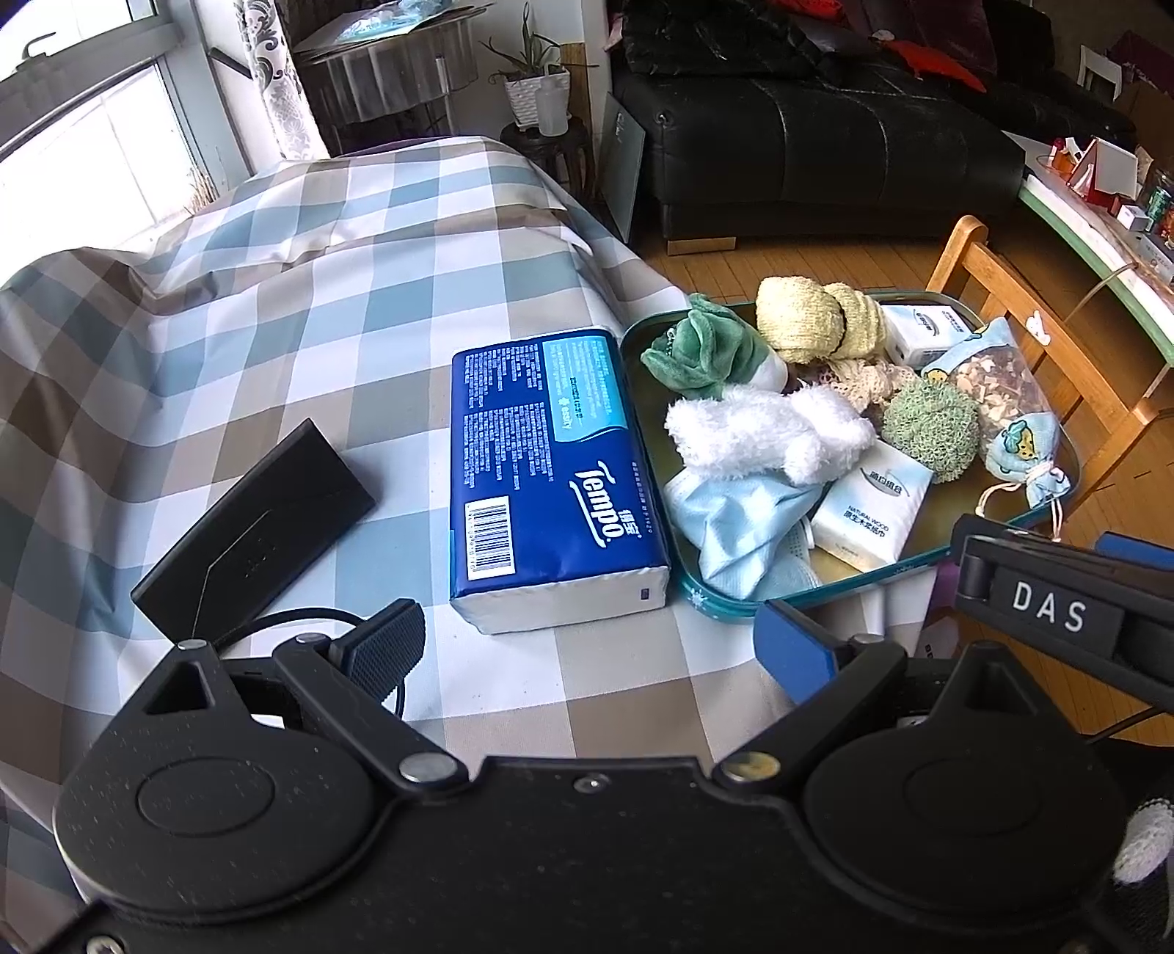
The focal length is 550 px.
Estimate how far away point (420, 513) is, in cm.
31.1
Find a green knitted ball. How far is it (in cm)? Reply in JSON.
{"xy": [932, 426], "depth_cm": 26.0}
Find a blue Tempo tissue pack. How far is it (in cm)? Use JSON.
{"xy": [551, 478], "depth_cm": 24.8}
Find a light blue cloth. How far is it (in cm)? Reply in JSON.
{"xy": [734, 522], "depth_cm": 24.9}
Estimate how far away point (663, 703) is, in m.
0.244
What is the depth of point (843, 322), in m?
0.297
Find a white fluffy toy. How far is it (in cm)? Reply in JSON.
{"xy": [764, 434], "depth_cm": 25.2}
